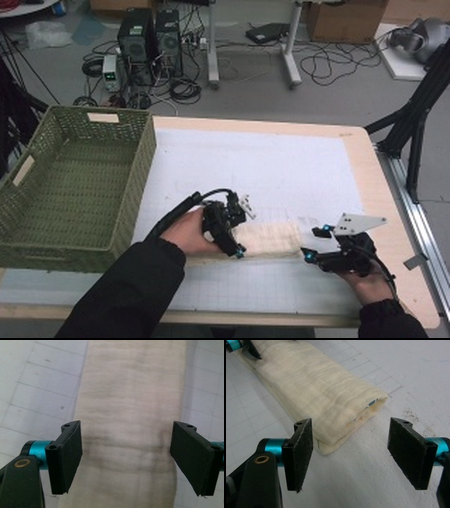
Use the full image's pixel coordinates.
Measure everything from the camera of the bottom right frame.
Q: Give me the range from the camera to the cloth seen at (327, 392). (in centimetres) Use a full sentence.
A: The depth of the cloth seen at (327, 392) is 14.1 centimeters.
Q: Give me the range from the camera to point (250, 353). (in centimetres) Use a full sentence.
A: The depth of point (250, 353) is 17.0 centimeters.
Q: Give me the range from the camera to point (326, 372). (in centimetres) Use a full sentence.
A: The depth of point (326, 372) is 15.7 centimeters.
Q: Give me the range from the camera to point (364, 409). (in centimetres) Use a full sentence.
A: The depth of point (364, 409) is 13.1 centimeters.
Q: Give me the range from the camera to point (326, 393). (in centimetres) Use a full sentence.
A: The depth of point (326, 393) is 14.1 centimeters.
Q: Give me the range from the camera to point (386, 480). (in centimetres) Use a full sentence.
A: The depth of point (386, 480) is 12.5 centimeters.
